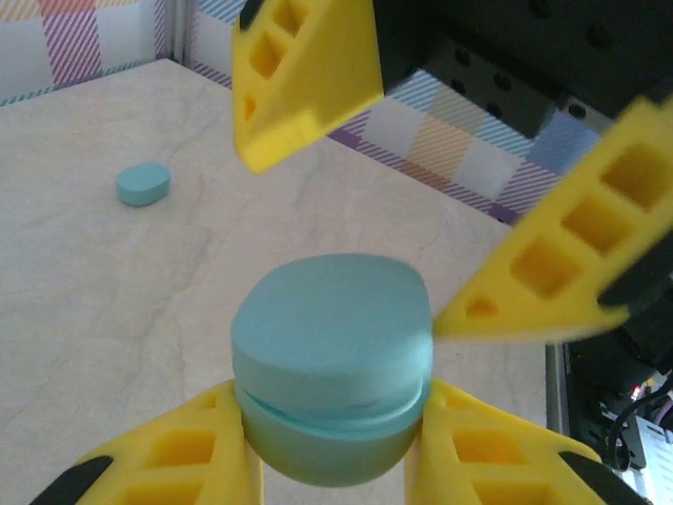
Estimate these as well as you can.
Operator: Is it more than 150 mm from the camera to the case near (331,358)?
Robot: no
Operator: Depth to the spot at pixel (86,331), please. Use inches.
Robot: I'd estimate 12.9 in.
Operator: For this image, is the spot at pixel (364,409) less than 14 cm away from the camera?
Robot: yes
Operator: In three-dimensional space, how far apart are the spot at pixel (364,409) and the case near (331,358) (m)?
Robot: The distance is about 0.010 m.
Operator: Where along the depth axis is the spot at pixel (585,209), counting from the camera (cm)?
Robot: That's 8.1 cm.
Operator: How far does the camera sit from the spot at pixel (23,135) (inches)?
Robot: It's 18.5 in away.
